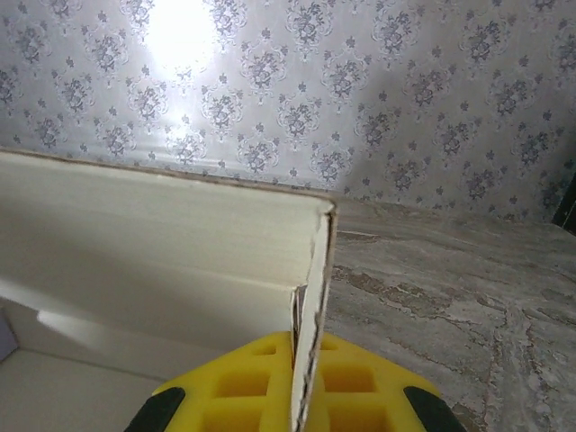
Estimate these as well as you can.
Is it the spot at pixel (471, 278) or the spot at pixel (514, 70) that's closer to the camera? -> The spot at pixel (471, 278).
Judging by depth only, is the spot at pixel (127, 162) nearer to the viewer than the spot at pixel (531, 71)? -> No.
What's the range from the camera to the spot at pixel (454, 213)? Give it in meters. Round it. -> Approx. 0.51 m.
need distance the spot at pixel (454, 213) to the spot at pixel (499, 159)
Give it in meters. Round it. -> Approx. 0.11 m.
